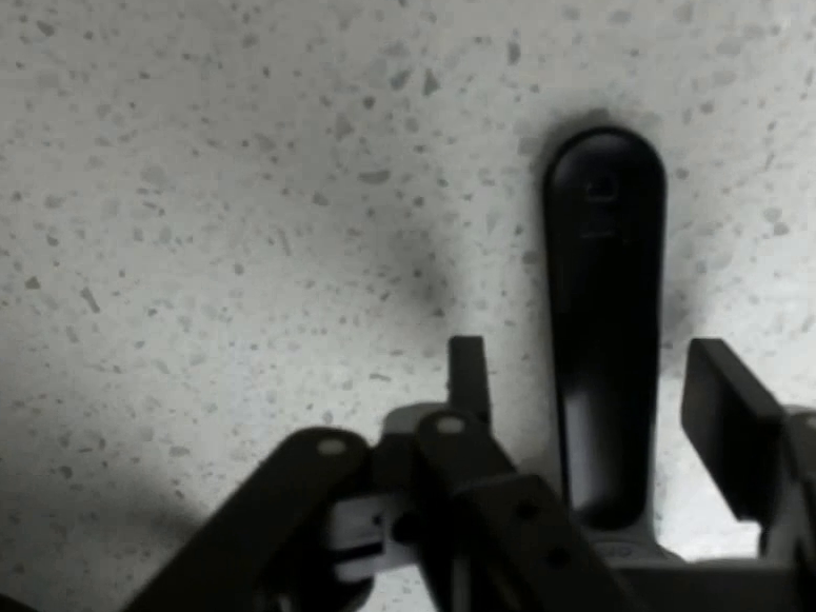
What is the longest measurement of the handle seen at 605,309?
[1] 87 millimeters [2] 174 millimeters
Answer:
1
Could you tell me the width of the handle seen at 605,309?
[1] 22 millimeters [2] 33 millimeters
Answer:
1
